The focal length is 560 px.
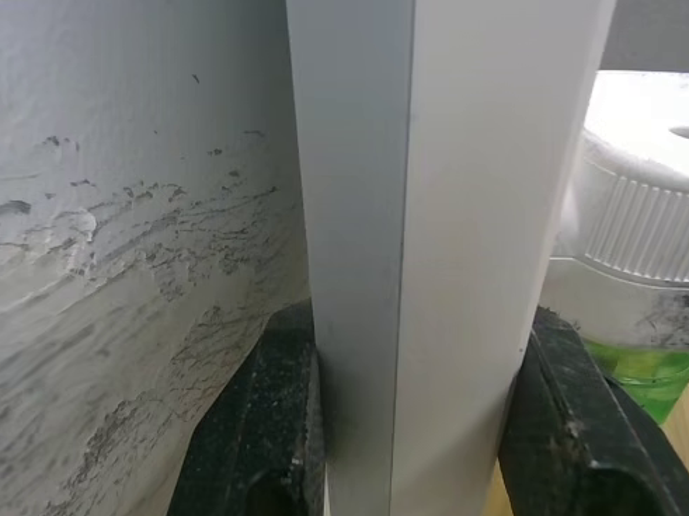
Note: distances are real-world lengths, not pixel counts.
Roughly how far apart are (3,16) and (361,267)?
0.151 ft

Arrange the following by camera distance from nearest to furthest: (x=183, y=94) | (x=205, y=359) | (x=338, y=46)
(x=338, y=46)
(x=183, y=94)
(x=205, y=359)

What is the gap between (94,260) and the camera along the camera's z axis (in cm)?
7.8

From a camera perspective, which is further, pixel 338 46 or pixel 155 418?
pixel 155 418

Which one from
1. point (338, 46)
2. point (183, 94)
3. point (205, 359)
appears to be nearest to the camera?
point (338, 46)

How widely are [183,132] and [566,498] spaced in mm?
70

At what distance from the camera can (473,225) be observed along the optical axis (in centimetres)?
6.1

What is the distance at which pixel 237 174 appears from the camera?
0.097 m

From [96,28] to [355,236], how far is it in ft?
0.130

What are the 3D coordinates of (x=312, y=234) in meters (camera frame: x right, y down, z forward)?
(-0.004, -0.003, 0.066)

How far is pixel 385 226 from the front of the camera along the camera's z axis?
0.062m

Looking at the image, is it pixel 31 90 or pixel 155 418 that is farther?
pixel 155 418

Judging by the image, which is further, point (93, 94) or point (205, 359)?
point (205, 359)

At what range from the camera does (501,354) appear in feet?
0.231

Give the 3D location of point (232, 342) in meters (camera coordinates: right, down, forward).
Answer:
(-0.023, 0.017, 0.115)

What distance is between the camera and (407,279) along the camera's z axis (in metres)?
0.064

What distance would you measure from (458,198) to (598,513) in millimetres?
38

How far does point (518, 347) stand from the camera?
71 mm

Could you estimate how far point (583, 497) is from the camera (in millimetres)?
59

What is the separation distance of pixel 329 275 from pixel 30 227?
0.037 metres

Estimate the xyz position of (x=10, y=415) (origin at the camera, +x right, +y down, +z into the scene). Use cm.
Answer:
(-4.5, 2.1, 7.5)

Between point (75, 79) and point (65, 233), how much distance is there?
1.9 cm

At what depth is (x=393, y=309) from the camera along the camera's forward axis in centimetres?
6.6
